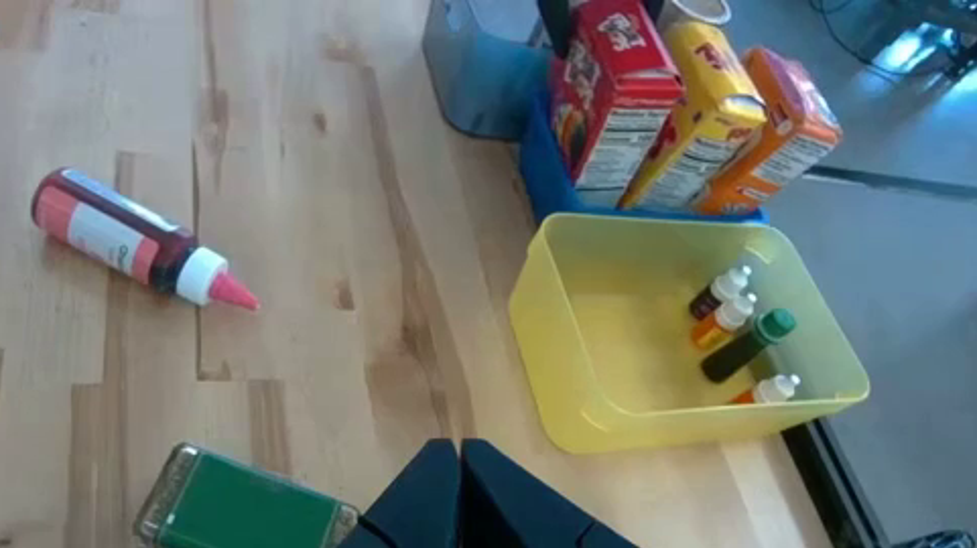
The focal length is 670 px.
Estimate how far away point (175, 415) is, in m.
0.319
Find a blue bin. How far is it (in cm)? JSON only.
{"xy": [541, 159], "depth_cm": 44.0}
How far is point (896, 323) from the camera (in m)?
1.711
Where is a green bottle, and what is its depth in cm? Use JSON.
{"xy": [770, 327], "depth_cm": 38.4}
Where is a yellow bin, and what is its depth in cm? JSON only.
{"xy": [618, 272], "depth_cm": 42.4}
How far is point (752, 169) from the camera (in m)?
0.404
